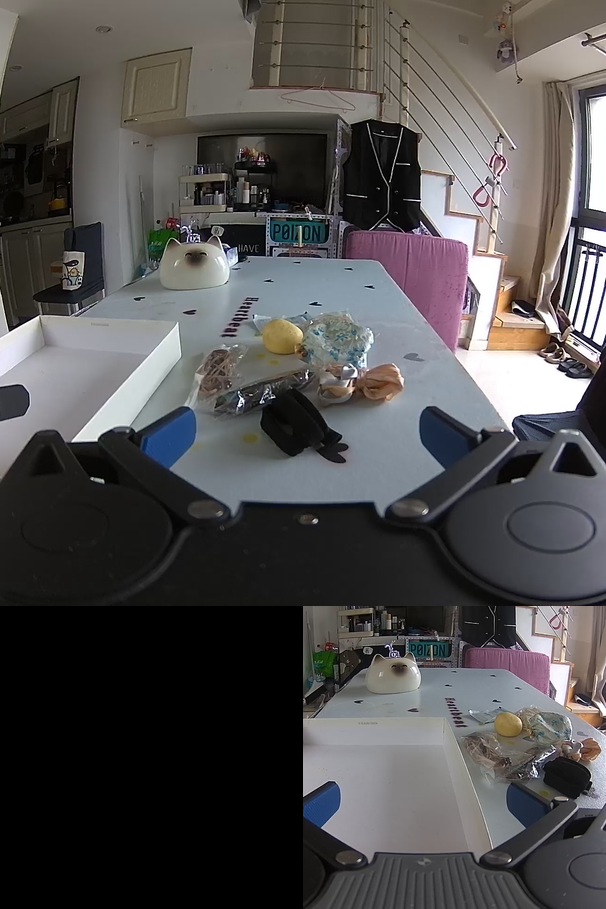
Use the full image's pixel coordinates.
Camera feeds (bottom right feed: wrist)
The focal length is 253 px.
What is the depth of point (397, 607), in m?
2.241
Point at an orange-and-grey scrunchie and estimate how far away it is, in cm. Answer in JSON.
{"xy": [584, 749], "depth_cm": 38.0}
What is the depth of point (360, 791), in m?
0.316
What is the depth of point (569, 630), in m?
2.386
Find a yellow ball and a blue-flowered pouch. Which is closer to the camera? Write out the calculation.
Yellow ball: pixel (507, 724), depth ≈ 47.6 cm
Blue-flowered pouch: pixel (551, 727), depth ≈ 43.0 cm
Comparison: 43.0 < 47.6
Closer to the camera: blue-flowered pouch
